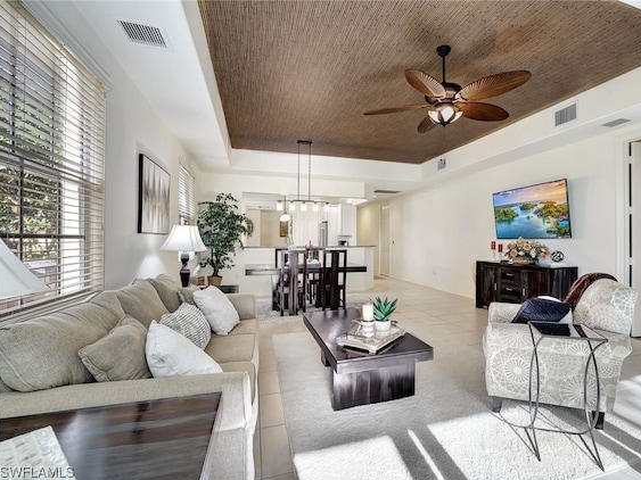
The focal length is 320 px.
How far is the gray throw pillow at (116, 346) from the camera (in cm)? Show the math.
Endpoints: (78, 352), (145, 352)
Actual size ≈ 27.9 cm
Size in pixels = 145 − 78 = 67 px
Distance = focal length × actual size / size in pixels = 320 × 27.9 / 67 = 133.3 cm
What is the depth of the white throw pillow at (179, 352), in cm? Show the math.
Endpoints: (146, 364), (219, 364)
Actual size ≈ 33.0 cm
Size in pixels = 219 − 146 = 73 px
Distance = focal length × actual size / size in pixels = 320 × 33.0 / 73 = 144.7 cm
